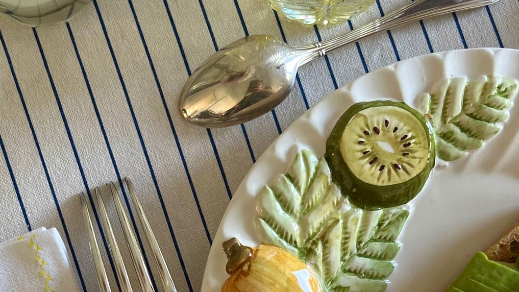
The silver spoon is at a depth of thirty-seven centimetres.
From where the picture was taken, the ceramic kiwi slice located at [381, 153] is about thirty-five centimetres away.
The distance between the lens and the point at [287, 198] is thirty-six centimetres.
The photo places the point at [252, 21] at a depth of thirty-eight centimetres.
